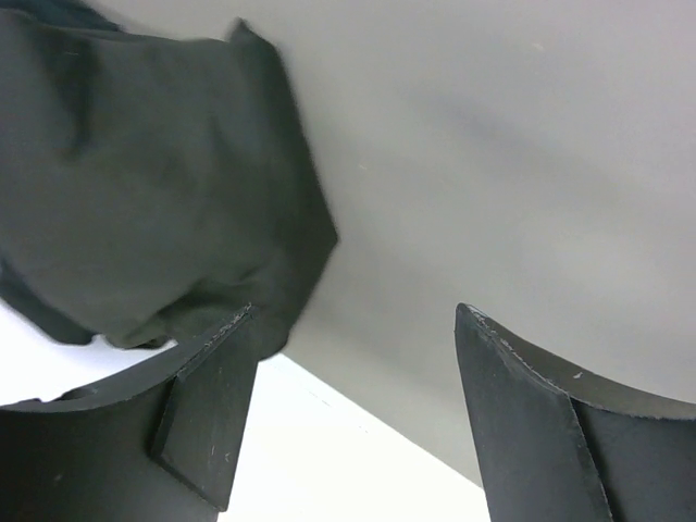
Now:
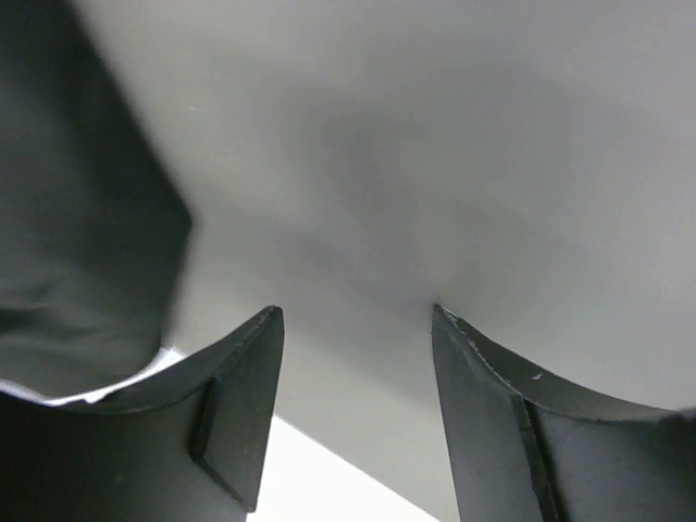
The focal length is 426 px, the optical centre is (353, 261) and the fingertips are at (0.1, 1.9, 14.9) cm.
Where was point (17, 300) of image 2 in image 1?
[220, 285]
